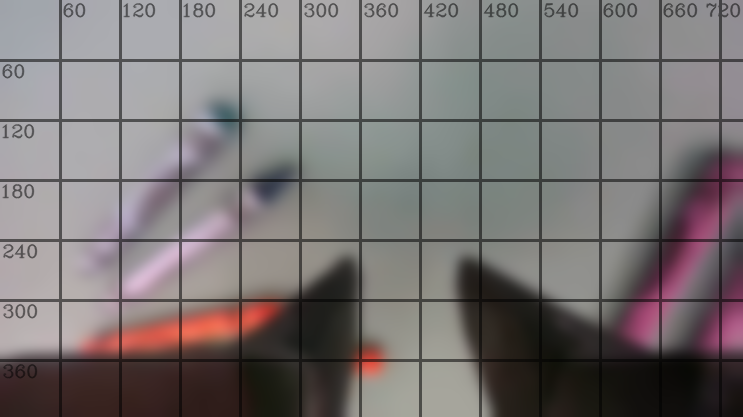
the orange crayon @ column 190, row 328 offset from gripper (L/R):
7.5cm left
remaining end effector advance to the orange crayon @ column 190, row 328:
1.4cm
